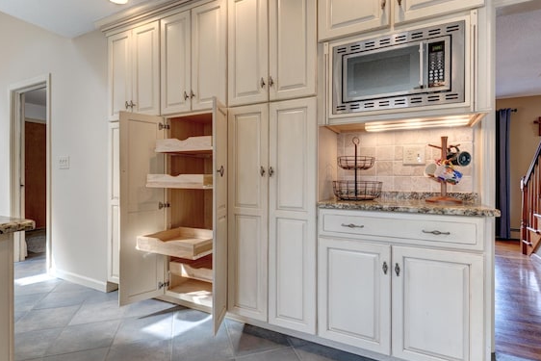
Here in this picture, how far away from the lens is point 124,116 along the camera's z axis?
2.20m

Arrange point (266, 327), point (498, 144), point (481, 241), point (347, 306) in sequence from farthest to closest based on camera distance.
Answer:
point (498, 144), point (266, 327), point (347, 306), point (481, 241)

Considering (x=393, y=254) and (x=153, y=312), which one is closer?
(x=393, y=254)

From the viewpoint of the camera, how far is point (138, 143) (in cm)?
228

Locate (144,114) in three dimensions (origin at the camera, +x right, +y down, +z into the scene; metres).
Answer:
(-1.03, -0.54, 2.48)

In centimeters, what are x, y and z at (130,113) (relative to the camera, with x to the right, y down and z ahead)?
(-103, -50, 223)

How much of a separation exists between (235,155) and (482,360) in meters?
1.79

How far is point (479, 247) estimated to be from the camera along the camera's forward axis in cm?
145

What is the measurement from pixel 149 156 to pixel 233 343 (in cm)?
150

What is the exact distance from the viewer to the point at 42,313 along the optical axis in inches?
93.1

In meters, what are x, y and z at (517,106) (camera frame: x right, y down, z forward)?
(4.52, -1.35, 5.51)

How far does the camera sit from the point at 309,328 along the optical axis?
185 cm

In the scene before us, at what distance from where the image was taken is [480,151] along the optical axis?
5.78 feet

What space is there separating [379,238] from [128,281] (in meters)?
1.81

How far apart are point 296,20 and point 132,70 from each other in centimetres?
150

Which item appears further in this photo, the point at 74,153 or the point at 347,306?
the point at 74,153

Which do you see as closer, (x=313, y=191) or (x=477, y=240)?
(x=477, y=240)

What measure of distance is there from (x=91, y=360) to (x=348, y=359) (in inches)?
60.0

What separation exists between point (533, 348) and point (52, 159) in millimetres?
4393

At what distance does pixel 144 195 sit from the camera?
2340 mm

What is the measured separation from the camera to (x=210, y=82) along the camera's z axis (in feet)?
7.30

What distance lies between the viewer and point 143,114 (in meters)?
2.46

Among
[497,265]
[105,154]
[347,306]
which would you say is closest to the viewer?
[347,306]
